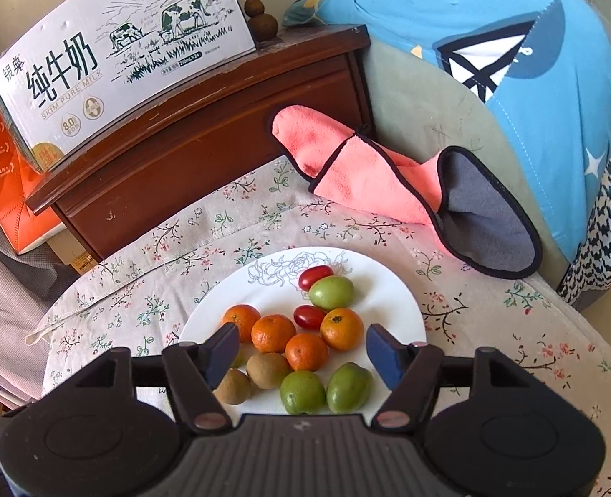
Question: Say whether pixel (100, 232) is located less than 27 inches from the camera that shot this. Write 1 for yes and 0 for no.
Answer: 1

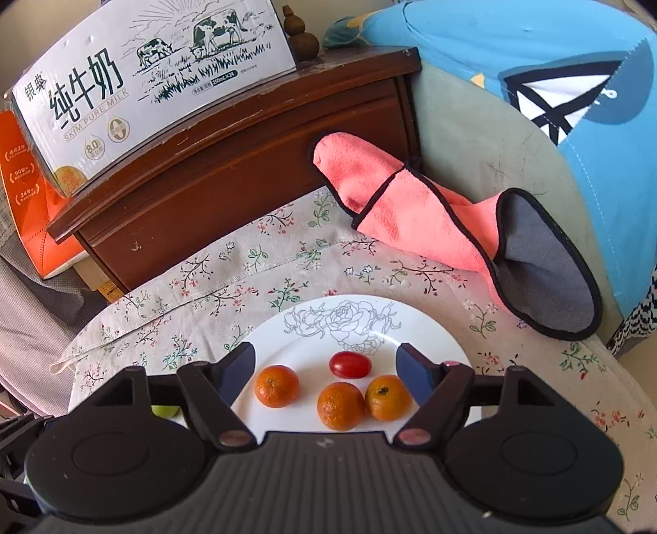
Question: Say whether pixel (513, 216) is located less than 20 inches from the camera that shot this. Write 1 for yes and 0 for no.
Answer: 1

